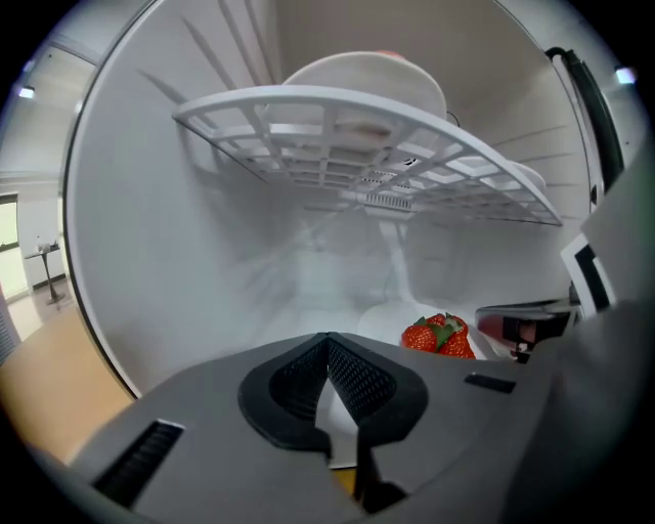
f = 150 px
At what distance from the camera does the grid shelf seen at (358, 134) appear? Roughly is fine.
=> The camera is 3 inches from the grid shelf seen at (358, 134).
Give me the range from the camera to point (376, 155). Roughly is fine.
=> About 3 inches.
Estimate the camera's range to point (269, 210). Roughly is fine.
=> Around 8 inches.
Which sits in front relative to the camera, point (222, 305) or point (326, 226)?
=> Point (222, 305) sits closer.
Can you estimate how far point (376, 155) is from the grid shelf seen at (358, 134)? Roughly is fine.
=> Just about 1 inch.
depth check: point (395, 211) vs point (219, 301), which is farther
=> The farther one is point (395, 211).
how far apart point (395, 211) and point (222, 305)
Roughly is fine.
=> They're about 10 inches apart.
